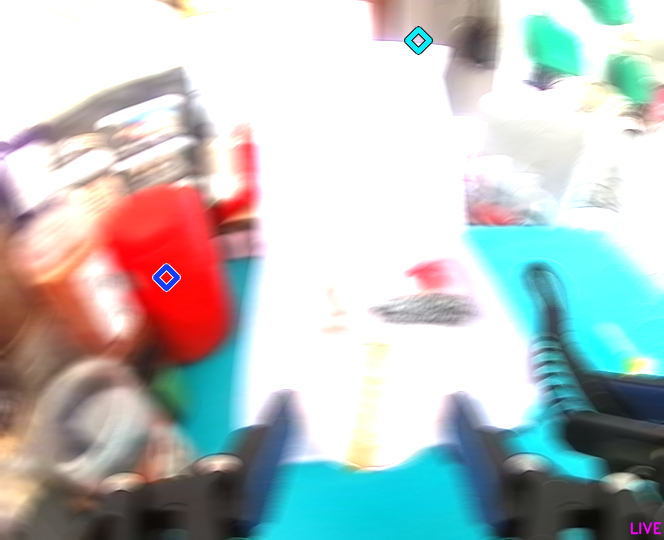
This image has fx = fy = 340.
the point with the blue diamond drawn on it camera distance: 249mm
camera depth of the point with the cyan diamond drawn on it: 2679mm
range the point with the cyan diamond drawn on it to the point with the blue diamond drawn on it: 3440mm
